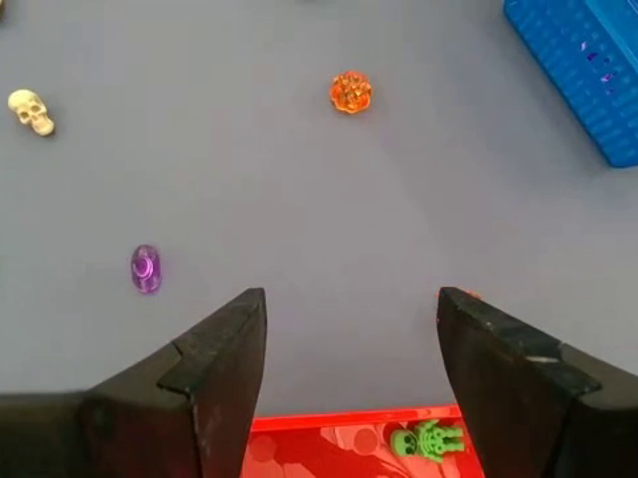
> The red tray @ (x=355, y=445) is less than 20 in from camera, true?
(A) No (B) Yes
(B)
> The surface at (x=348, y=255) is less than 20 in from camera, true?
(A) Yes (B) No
(A)
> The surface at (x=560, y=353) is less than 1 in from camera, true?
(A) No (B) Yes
(A)
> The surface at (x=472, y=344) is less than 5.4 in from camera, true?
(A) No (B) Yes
(B)
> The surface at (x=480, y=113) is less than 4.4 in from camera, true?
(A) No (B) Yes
(A)
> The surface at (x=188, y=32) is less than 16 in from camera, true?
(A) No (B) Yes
(B)
